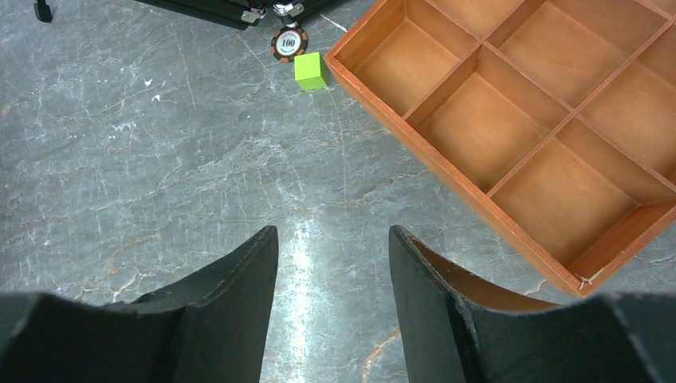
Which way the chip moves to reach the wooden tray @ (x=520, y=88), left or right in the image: right.
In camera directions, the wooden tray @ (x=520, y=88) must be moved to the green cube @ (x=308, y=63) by 17 cm to the left, 4 cm up and 6 cm forward.
